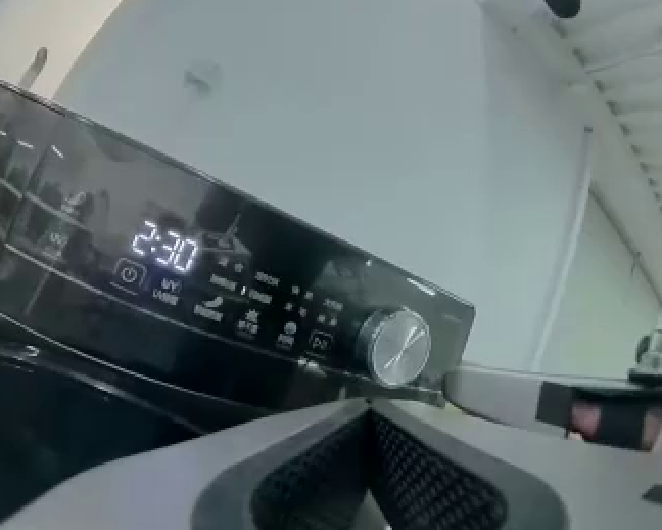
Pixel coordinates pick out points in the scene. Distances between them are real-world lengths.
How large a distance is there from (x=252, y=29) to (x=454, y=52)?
912 millimetres

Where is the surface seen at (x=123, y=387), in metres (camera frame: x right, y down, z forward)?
(-0.135, 0.079, 0.176)

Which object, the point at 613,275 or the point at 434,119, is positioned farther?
the point at 613,275

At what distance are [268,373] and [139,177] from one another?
6.07 inches

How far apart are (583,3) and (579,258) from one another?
1816 millimetres

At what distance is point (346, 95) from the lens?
1.014m

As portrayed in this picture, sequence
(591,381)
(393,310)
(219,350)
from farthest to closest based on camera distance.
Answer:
(393,310)
(219,350)
(591,381)

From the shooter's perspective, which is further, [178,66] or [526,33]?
[526,33]

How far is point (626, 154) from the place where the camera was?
5.714 feet

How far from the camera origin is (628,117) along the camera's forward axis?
1.528 meters

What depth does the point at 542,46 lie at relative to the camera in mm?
1292

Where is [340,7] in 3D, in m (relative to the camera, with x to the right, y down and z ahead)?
(0.013, -0.987, 0.959)

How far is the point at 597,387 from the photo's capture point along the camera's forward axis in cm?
9.6

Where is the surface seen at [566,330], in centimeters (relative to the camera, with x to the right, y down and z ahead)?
(182.4, 53.8, 197.5)

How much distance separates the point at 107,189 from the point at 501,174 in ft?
5.149

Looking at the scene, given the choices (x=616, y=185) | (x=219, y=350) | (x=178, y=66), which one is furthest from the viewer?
(x=616, y=185)

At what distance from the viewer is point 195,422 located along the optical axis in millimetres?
194

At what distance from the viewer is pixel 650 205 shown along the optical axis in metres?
2.078

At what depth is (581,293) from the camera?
202.5cm

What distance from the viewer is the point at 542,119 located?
143.5 cm

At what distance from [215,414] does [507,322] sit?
161.4 cm

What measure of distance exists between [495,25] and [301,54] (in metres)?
1.170

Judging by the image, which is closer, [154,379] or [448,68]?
[154,379]
